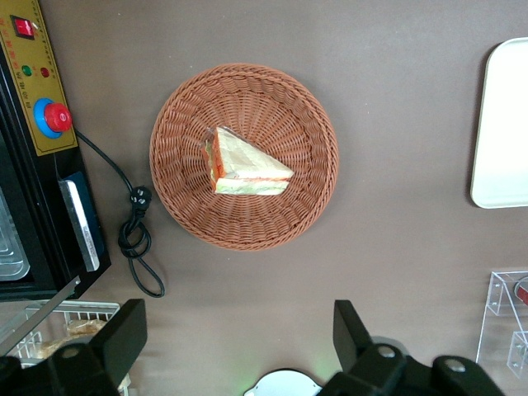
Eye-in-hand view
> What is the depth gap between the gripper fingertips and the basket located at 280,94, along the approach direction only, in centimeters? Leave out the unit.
35
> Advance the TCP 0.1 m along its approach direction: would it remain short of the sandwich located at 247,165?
Yes
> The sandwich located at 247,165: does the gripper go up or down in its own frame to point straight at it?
up
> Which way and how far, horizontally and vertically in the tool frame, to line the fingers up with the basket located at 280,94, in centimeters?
4 to the right / 16 up
